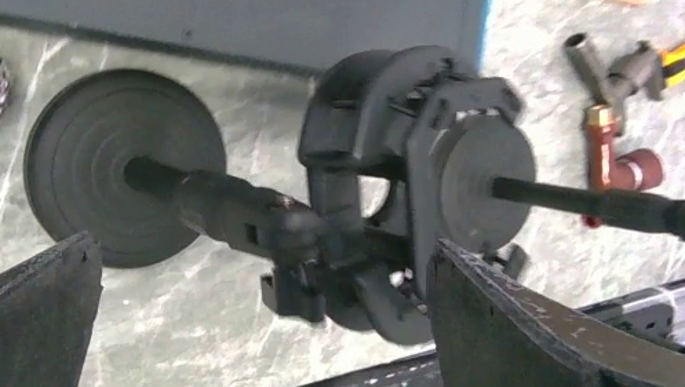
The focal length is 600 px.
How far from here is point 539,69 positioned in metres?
0.505

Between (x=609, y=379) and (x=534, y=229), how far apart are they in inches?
18.95

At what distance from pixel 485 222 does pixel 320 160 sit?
1.013 feet

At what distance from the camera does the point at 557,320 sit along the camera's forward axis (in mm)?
96

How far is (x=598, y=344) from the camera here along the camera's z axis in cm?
8.6

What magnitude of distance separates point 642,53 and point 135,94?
1.488ft

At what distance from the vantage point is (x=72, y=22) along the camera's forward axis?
243mm

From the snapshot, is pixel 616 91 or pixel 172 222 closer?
pixel 172 222

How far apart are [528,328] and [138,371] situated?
0.998 ft

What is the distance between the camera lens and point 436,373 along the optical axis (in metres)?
0.488

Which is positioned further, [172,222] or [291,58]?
[172,222]

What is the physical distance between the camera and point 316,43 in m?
0.312

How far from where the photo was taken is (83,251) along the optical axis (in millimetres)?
131

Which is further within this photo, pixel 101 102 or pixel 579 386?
pixel 101 102

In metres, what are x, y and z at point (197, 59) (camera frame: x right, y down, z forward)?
(-0.084, -0.077, 0.337)

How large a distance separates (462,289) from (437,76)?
0.094 meters

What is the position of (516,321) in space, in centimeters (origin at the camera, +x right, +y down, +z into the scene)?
(2.7, 2.0, 9.5)

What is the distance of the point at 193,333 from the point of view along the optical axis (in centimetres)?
36.1

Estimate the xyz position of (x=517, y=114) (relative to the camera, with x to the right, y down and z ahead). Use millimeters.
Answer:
(61, -28, 216)

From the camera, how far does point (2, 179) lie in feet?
0.939

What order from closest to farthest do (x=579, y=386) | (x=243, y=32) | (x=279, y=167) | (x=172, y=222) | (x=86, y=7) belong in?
(x=579, y=386), (x=86, y=7), (x=243, y=32), (x=172, y=222), (x=279, y=167)

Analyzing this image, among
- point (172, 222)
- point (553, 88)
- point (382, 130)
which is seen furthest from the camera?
point (553, 88)

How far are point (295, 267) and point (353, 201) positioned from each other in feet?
0.093
